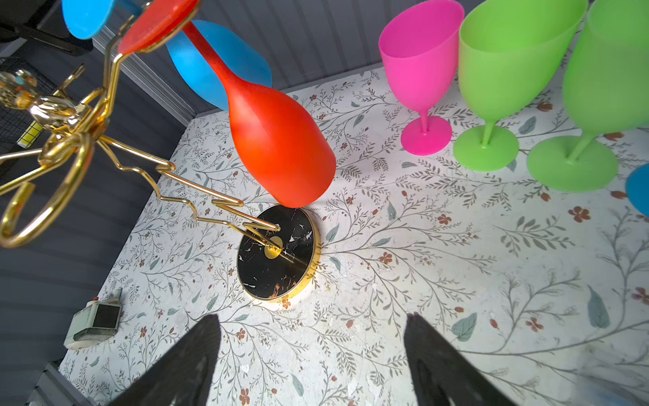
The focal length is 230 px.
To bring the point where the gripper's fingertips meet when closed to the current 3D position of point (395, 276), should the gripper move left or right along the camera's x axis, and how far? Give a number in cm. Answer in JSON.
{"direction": "right", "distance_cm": 11.1}

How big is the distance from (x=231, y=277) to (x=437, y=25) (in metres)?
0.462

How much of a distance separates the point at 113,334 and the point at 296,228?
1.533 feet

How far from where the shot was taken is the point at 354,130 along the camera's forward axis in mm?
446

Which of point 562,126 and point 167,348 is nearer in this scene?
point 562,126

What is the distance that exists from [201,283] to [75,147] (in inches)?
13.55

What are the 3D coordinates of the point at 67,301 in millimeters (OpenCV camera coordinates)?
(-617, 245, 572)

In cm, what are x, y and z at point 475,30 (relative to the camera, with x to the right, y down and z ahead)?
(16.3, -15.6, 22.6)

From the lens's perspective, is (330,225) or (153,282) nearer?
(330,225)

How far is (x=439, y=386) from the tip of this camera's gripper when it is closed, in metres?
0.048

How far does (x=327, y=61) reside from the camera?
0.560 metres

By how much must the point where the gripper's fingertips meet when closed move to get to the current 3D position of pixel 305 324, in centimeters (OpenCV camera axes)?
(-0.9, 11.7, 22.8)

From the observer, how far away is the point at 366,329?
11.26 inches

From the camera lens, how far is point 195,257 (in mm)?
480

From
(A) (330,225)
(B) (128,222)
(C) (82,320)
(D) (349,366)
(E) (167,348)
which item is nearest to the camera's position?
(D) (349,366)

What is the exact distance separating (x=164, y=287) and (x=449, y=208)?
1.815ft

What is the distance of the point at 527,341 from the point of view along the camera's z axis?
0.727ft

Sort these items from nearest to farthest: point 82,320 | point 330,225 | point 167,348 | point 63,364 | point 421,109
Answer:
point 421,109 < point 330,225 < point 167,348 < point 82,320 < point 63,364

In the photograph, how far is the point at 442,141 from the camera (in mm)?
351

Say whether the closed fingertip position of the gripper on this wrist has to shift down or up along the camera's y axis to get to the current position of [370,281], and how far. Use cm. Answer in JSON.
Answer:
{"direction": "down", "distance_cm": 5.6}

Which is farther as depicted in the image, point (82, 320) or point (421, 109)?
point (82, 320)

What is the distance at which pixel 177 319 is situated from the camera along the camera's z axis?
42.6cm

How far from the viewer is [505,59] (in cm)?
18.6

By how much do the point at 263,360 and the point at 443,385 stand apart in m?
0.323

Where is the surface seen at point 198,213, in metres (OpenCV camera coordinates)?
(-0.271, 0.035, 0.545)

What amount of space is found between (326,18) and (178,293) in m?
0.612

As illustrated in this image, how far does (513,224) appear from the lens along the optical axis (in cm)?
26.8
